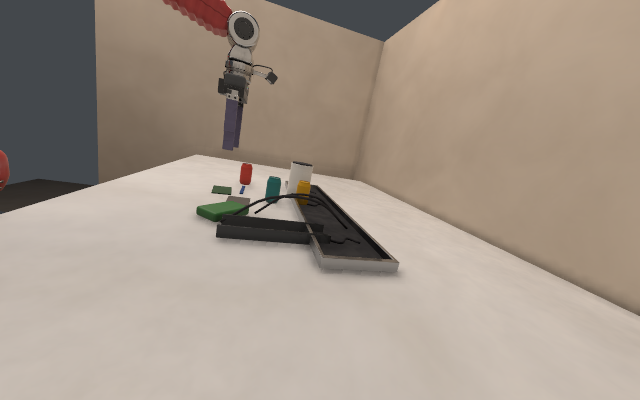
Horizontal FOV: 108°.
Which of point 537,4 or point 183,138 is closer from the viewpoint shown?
point 537,4

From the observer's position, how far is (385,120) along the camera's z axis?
75.76 inches

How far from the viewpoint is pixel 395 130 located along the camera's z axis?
69.23 inches

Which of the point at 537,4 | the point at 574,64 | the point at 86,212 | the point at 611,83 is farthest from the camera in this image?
the point at 537,4

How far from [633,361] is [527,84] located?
913mm

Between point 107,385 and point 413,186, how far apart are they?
1.503 m

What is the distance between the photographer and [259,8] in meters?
1.849

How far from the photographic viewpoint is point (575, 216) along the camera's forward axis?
28.20 inches

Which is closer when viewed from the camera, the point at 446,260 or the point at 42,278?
the point at 42,278

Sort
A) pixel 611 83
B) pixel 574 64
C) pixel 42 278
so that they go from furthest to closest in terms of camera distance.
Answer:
pixel 574 64
pixel 611 83
pixel 42 278

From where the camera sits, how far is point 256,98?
2012 mm

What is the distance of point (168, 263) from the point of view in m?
0.416

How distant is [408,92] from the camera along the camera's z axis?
1.658 m

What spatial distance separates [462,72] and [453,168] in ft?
1.655

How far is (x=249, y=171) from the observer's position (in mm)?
1116

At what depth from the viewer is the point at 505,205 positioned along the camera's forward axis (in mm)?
920

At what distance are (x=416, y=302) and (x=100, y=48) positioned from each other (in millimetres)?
2527

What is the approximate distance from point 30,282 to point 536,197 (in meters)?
1.264

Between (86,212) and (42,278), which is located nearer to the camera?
(42,278)

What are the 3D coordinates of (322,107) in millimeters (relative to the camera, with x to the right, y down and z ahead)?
(23, -852, 2155)

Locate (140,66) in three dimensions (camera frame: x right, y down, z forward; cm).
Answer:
(-136.2, -101.3, 177.6)

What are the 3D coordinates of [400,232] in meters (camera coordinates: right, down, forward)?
(0.298, 0.120, 0.866)

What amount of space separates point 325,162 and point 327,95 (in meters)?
0.608
